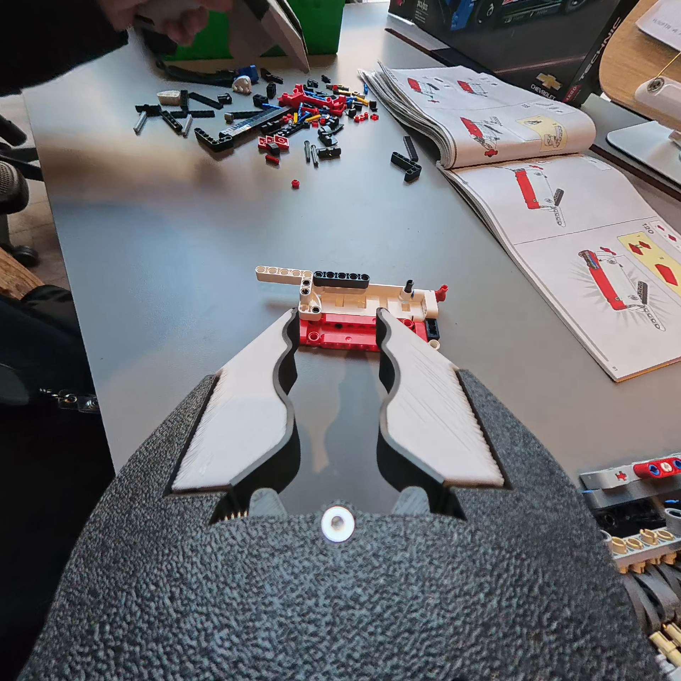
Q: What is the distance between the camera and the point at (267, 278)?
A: I'd say 197 millimetres.
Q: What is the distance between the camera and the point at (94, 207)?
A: I'd say 244 millimetres.
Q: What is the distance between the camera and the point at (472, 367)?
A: I'd say 196 millimetres.
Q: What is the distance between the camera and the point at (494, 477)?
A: I'd say 64 millimetres.
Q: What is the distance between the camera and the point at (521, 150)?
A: I'd say 313 millimetres.
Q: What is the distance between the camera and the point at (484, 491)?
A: I'd say 61 millimetres.
